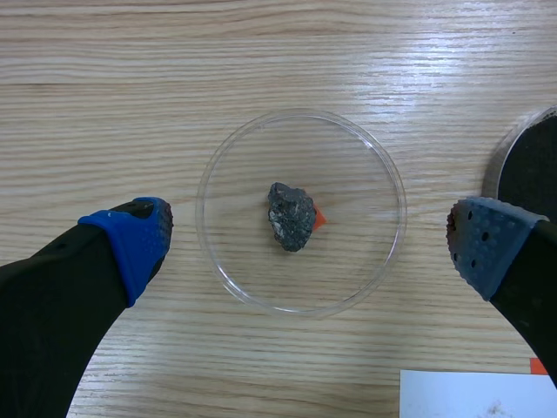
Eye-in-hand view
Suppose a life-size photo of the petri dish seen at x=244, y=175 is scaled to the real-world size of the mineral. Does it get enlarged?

No

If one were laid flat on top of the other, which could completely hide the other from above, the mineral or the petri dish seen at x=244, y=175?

The petri dish

